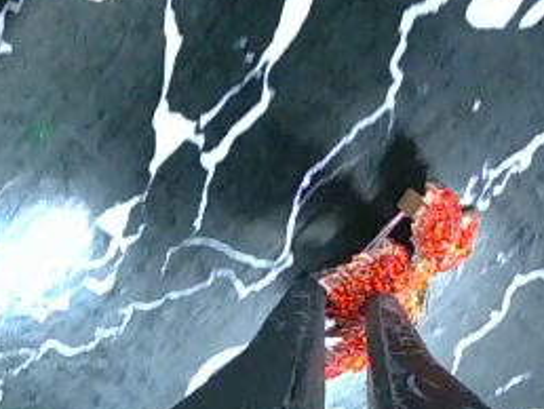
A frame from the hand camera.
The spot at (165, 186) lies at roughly 15.9 centimetres from the camera.
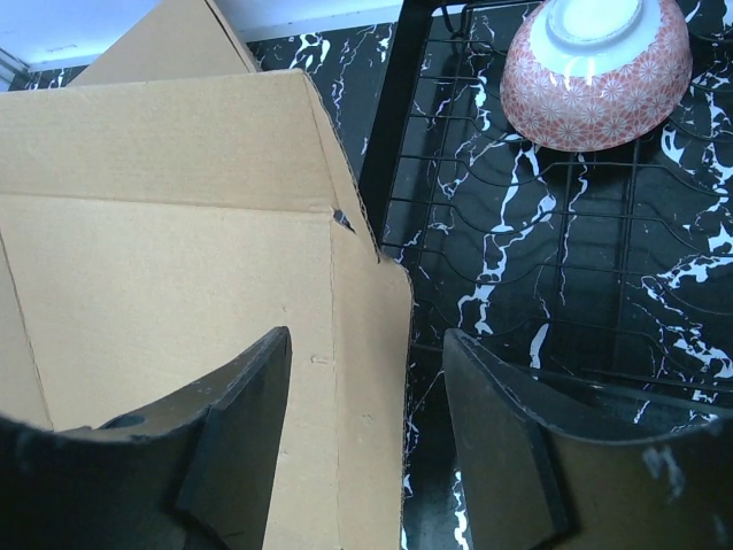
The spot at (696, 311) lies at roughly 26.2 centimetres from the camera.
